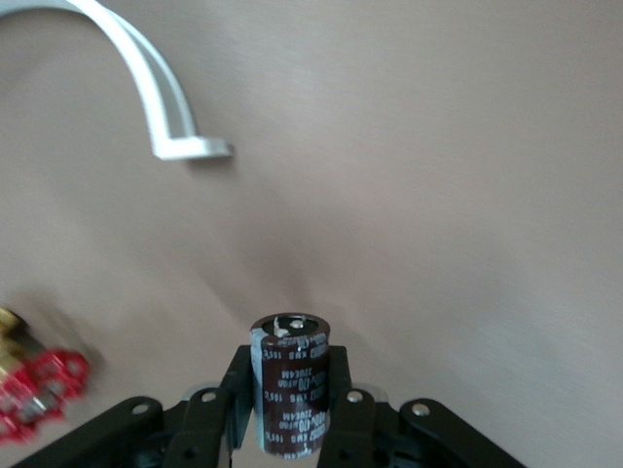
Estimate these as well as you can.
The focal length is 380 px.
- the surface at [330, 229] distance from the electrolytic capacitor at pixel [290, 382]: 7.9 centimetres
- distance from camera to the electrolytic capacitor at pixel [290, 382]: 13.0 centimetres
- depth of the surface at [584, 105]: 16.3 centimetres
